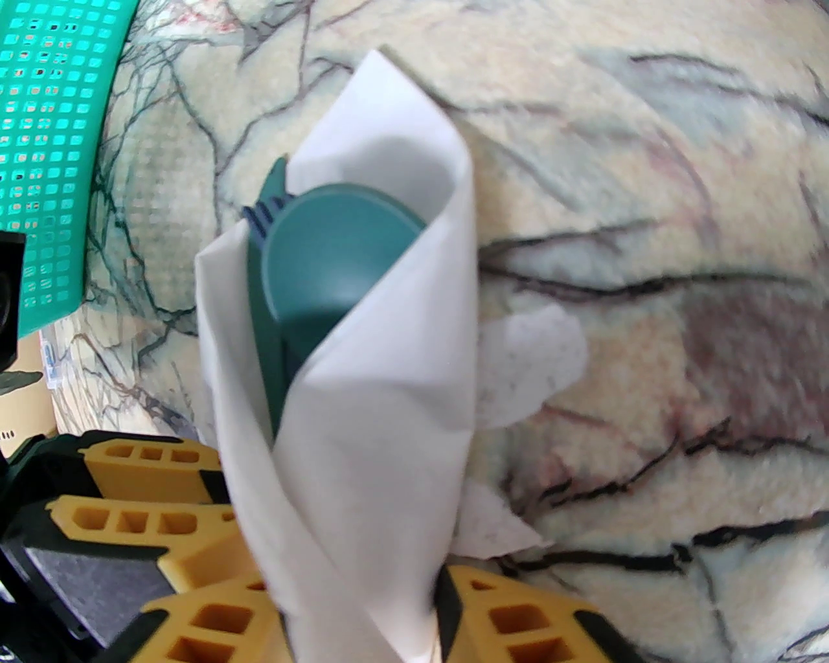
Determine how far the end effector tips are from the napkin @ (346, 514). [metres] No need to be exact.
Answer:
0.02 m.
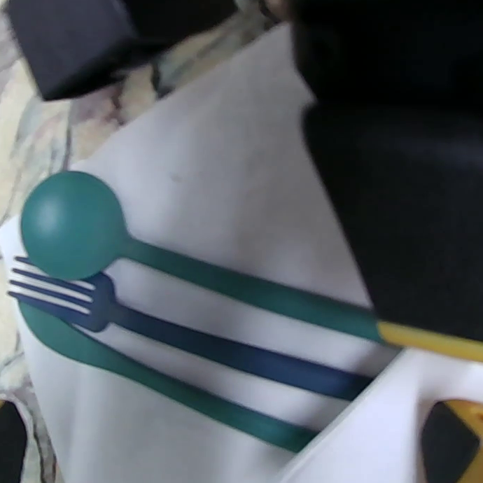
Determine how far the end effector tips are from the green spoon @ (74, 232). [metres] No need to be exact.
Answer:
0.09 m.
